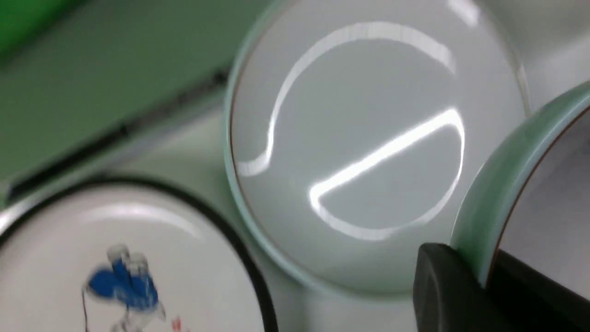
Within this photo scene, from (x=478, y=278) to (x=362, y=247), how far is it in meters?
0.134

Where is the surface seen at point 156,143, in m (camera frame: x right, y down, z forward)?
(-0.082, -0.017, 0.247)

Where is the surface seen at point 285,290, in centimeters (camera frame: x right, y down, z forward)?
(-0.6, 6.8, 23.7)

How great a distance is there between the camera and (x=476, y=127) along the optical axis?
0.236 metres

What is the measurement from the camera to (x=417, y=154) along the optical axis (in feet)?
0.779

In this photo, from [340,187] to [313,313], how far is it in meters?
0.072

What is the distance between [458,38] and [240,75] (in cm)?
12.6

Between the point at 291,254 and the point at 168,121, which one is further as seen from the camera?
the point at 168,121

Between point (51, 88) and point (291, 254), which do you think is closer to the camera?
point (291, 254)

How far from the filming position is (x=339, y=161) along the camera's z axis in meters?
0.237

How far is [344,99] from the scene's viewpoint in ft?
0.792

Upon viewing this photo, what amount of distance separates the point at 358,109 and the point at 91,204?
0.161 meters

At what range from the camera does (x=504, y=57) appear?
23.4 cm

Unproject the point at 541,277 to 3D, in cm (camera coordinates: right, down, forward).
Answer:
(5.6, 2.4, 9.5)

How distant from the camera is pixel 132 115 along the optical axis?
24.7 cm

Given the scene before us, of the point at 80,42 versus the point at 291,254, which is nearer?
the point at 291,254

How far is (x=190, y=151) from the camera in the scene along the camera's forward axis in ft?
0.808

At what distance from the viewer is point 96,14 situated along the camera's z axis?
251 millimetres

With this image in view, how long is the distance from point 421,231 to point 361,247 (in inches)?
1.34

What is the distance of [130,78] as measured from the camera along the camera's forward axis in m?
0.248

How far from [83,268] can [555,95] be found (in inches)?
11.36
